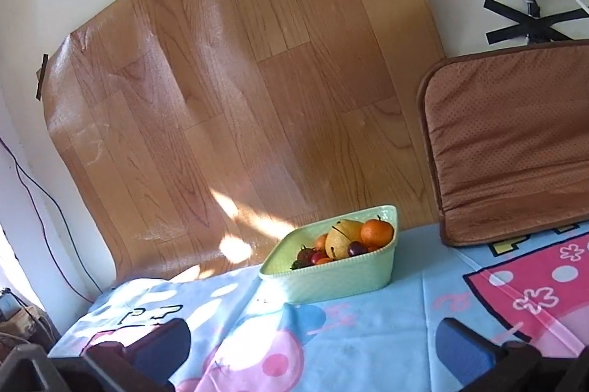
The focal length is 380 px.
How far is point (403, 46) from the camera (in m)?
0.478
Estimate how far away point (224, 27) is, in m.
0.520
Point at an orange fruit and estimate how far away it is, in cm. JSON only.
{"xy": [377, 233], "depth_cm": 45.6}
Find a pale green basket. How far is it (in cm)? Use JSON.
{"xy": [352, 276], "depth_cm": 42.2}
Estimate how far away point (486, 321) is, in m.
0.308
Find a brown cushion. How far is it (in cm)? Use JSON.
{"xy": [531, 128], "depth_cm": 48.4}
